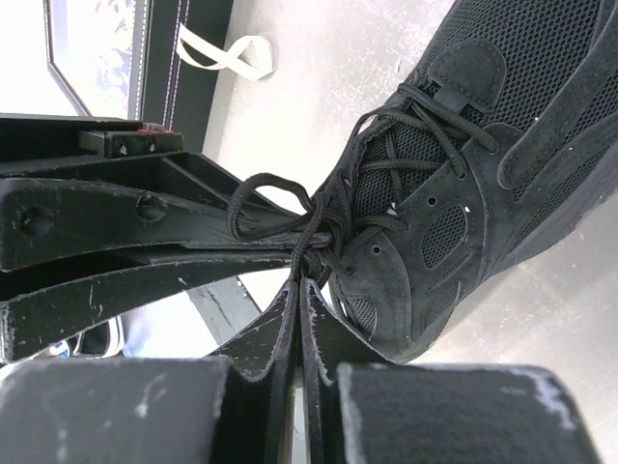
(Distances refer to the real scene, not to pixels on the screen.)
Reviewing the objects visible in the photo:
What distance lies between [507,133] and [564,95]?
0.023m

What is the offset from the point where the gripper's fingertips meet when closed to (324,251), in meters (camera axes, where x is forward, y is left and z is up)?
(0.017, -0.011, 0.013)

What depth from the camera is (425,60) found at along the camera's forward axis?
0.534ft

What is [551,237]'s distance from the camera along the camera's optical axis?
0.185 metres

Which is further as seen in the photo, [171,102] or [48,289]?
[171,102]

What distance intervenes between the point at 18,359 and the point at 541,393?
124mm

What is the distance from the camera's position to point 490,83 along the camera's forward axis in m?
0.142

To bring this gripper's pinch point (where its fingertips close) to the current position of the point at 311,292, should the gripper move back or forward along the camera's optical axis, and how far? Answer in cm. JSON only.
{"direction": "back", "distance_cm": 2.5}

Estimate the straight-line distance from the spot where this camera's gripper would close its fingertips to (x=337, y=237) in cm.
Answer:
3.1

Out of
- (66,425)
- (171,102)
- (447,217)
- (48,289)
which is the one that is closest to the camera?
(66,425)

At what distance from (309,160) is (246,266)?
19.1cm

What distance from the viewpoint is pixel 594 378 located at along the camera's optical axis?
200 mm

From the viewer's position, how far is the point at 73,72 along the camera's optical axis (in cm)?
51.1

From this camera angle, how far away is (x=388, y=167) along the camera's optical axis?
0.160 m

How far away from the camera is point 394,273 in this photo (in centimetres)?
16.7

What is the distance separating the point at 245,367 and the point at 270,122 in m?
0.309

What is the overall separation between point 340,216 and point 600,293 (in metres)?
0.142

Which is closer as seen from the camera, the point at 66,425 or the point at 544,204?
the point at 66,425

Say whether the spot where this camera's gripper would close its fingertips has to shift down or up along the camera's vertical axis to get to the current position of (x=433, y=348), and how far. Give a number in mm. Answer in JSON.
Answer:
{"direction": "down", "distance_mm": 60}

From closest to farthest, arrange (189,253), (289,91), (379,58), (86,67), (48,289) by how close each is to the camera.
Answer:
(48,289), (189,253), (379,58), (289,91), (86,67)

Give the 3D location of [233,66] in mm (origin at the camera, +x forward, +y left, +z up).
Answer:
(354, 71, 159)

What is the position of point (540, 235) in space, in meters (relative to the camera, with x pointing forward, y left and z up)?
(0.178, -0.110, 0.000)

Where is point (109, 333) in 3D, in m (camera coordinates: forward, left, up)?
(0.690, 0.366, -0.180)

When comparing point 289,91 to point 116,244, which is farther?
point 289,91

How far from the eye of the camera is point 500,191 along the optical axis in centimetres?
15.4

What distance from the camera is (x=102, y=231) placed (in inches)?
4.36

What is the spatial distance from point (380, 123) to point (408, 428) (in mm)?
154
